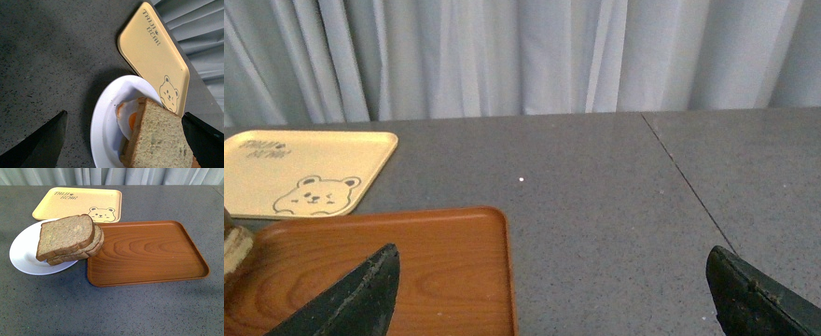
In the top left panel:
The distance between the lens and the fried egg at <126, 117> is 25.6 cm.
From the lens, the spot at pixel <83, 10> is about 25.8 cm away.
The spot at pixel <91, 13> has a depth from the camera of 27.0 cm.
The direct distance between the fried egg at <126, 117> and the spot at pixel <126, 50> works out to 14.7 cm.
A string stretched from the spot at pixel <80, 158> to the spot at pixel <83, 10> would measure 24.6 cm.
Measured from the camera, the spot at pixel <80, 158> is 19.7 cm away.
